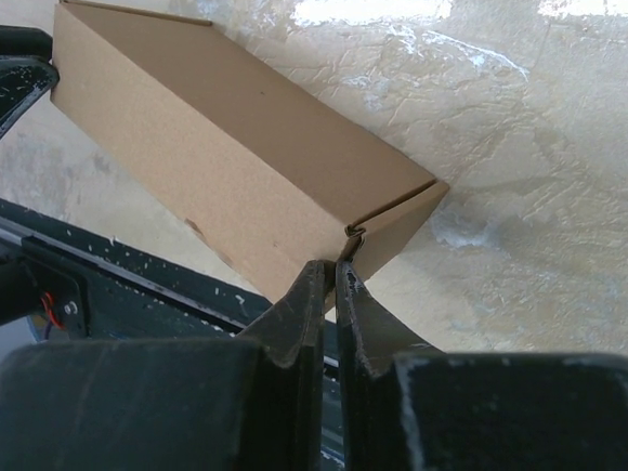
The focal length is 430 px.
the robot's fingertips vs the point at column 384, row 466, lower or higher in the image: higher
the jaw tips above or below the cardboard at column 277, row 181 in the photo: below
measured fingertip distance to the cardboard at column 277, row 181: 36 mm
